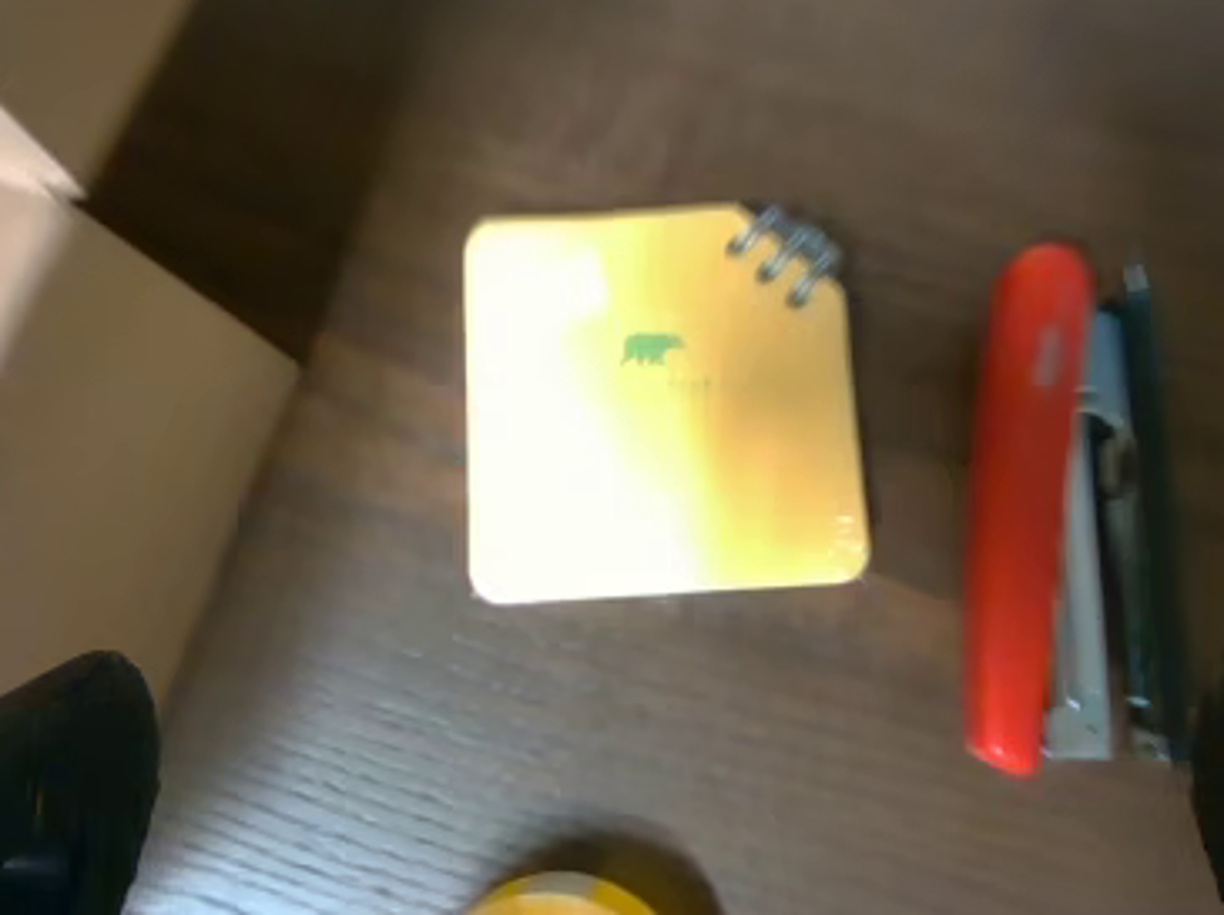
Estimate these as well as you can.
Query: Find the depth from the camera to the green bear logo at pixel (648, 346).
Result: It's about 22.9 centimeters away.
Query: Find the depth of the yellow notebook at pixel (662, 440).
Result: It's about 22.4 centimeters away.
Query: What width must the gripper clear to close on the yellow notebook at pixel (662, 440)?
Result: Around 7.9 centimeters, I'd say.
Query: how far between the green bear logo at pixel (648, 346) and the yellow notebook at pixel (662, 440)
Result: 2.0 centimeters or so.
